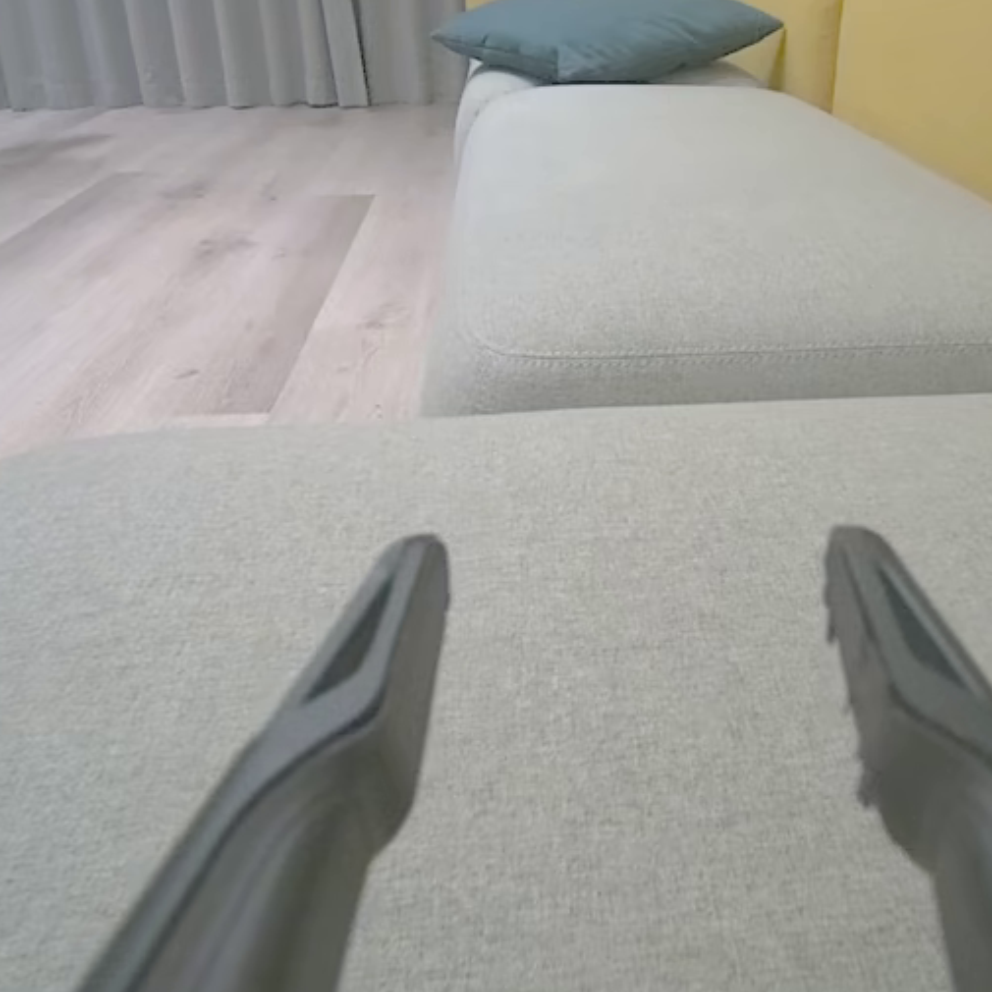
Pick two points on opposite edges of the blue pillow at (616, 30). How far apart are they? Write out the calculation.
Physical size ≈ 65.3 cm
Edges: (433, 36), (780, 26)
Size in pixels = √((780 − 433)² + (36 − 26)²) = 347 px
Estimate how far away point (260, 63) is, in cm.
344.7
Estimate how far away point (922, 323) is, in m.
0.678
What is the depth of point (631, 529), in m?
0.368
